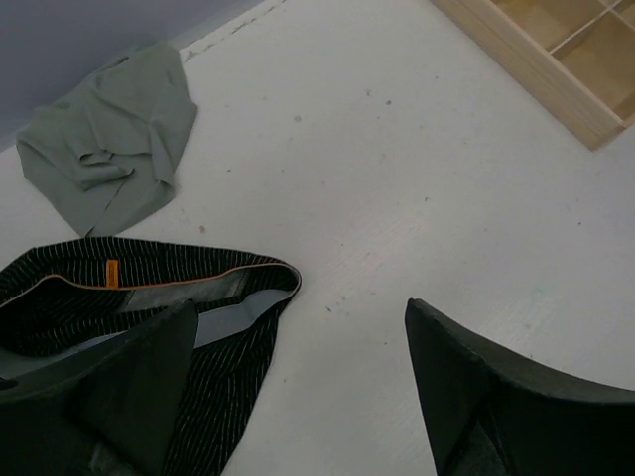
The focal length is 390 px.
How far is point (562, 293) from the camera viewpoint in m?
0.40

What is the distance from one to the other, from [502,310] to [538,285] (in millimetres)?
49

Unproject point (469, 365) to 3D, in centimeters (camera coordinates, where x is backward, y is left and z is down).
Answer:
(-8.5, -3.2, 2.7)

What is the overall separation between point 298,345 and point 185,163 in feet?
0.74

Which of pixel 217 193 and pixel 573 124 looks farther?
pixel 573 124

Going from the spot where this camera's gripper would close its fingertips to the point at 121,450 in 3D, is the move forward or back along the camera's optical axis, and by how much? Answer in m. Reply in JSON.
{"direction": "back", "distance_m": 0.062}

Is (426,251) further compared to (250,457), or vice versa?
(426,251)

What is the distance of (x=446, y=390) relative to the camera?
0.10 metres

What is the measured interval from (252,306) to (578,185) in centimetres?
38.2

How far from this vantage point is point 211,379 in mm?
341

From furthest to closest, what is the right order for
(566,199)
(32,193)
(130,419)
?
(566,199), (32,193), (130,419)

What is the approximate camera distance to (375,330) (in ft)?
1.23

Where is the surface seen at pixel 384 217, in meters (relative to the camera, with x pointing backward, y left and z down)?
(-0.408, -0.064, -0.025)

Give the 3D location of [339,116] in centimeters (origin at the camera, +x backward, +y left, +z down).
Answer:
(-43.9, -1.8, -14.2)

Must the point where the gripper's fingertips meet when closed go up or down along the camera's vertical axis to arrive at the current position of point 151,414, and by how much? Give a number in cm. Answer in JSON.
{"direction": "down", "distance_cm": 2.1}

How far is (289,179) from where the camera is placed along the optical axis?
0.41 metres

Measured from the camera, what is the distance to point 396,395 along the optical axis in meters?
0.36

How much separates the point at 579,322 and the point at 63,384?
1.464ft

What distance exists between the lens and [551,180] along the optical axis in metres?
0.43

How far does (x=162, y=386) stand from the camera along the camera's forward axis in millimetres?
109

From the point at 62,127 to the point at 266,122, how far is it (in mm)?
215

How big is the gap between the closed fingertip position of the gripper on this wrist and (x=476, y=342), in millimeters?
68

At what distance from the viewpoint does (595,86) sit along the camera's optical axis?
46.7 centimetres

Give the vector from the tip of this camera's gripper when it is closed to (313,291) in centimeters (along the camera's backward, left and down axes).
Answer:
(-23.5, 0.3, 2.5)

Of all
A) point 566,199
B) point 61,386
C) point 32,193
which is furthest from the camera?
point 566,199

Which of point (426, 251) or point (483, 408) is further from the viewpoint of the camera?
point (426, 251)

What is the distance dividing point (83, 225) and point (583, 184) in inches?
21.23
